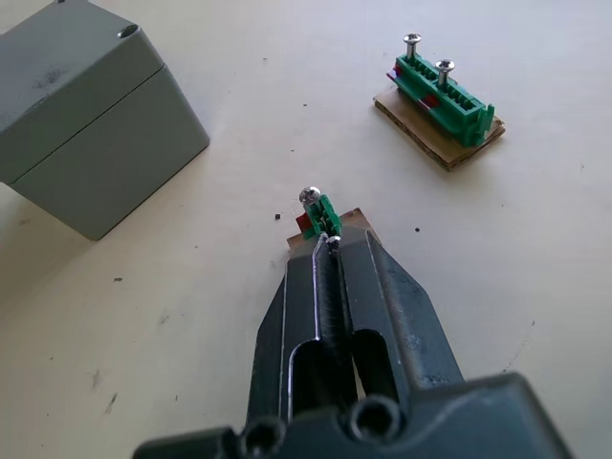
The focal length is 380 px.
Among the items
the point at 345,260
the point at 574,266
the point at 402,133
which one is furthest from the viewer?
the point at 402,133

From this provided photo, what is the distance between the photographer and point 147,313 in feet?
0.432

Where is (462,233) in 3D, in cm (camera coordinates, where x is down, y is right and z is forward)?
(0.3, 5.0, 12.0)

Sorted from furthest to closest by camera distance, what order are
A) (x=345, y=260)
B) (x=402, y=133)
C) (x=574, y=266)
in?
(x=402, y=133)
(x=574, y=266)
(x=345, y=260)

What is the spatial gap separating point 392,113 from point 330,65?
0.160 ft

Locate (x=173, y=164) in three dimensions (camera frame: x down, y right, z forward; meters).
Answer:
(-0.027, -0.059, 0.163)

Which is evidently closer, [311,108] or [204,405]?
[204,405]

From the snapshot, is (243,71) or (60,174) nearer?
(60,174)

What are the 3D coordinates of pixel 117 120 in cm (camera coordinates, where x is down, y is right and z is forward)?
(-3.8, -6.9, 13.5)

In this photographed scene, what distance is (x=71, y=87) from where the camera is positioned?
11.8cm

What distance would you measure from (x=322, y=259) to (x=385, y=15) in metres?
0.156

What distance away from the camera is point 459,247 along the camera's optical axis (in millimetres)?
117

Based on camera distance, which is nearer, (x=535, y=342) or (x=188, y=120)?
(x=535, y=342)

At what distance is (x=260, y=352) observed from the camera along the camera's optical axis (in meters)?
0.070

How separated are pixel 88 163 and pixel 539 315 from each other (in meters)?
0.157

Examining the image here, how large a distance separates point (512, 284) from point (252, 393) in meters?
0.083

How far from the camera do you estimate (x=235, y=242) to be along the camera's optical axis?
138 mm

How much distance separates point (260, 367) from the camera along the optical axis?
0.220 ft

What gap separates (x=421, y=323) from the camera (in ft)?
0.215

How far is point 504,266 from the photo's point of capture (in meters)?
0.112

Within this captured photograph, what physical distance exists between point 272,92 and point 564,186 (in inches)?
4.93

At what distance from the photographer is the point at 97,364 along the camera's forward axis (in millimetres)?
126

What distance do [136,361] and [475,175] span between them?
0.434 feet
